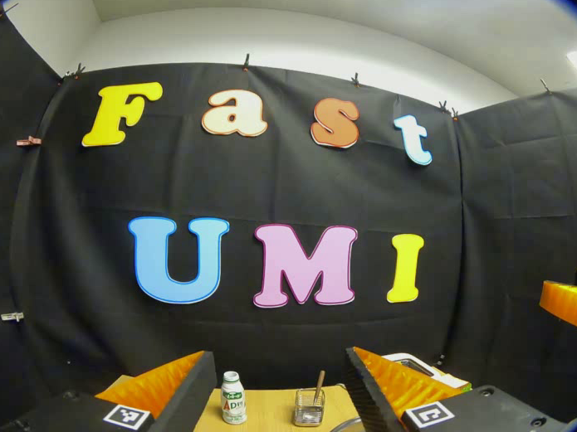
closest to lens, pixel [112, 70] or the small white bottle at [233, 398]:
the small white bottle at [233, 398]
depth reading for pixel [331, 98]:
99.2 cm
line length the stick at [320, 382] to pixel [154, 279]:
60.2 cm
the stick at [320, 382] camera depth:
54.3 cm
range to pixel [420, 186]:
97.9 cm
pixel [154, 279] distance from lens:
74.0 cm
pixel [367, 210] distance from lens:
91.7 cm
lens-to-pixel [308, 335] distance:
80.7 cm
